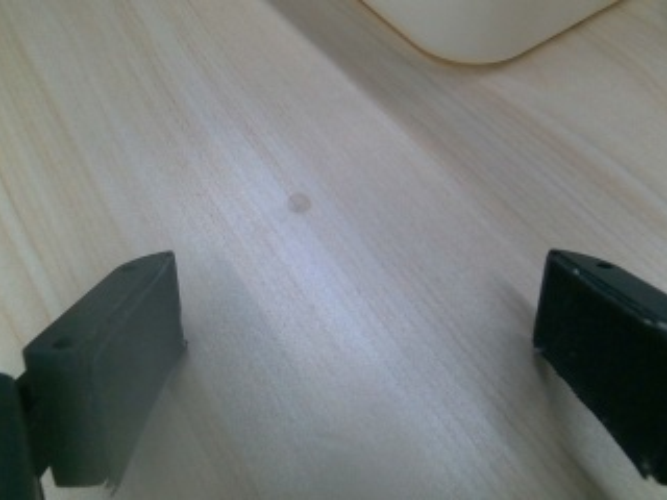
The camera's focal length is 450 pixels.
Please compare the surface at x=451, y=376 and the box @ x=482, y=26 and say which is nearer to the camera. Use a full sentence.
For the surface at x=451, y=376 versus the box @ x=482, y=26, closer to the camera is the surface at x=451, y=376.
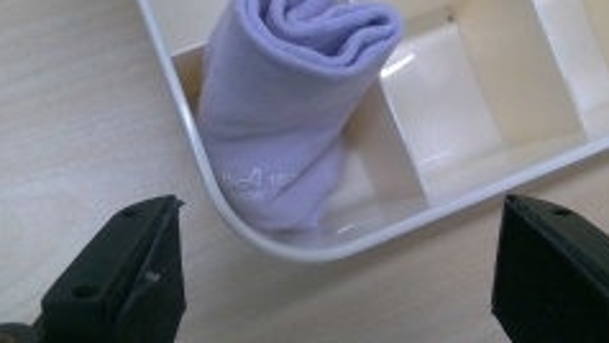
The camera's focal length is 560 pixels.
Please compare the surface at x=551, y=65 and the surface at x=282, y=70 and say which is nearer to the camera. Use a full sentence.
For the surface at x=551, y=65 versus the surface at x=282, y=70, closer to the camera is the surface at x=282, y=70.
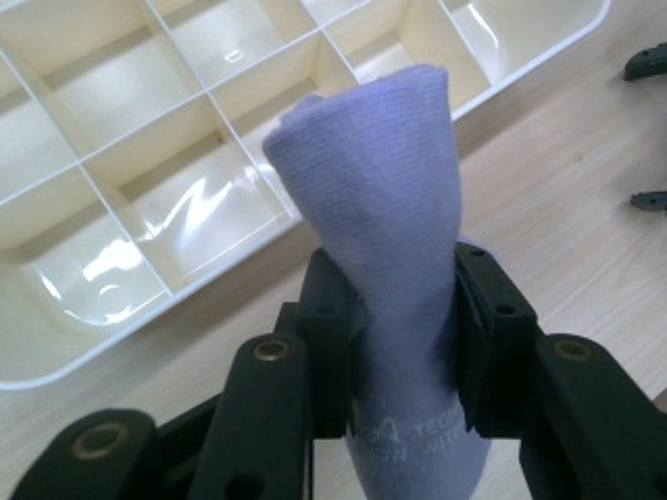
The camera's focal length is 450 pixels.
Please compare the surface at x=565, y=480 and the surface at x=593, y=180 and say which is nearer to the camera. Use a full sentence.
For the surface at x=565, y=480 versus the surface at x=593, y=180, closer to the camera is the surface at x=565, y=480.
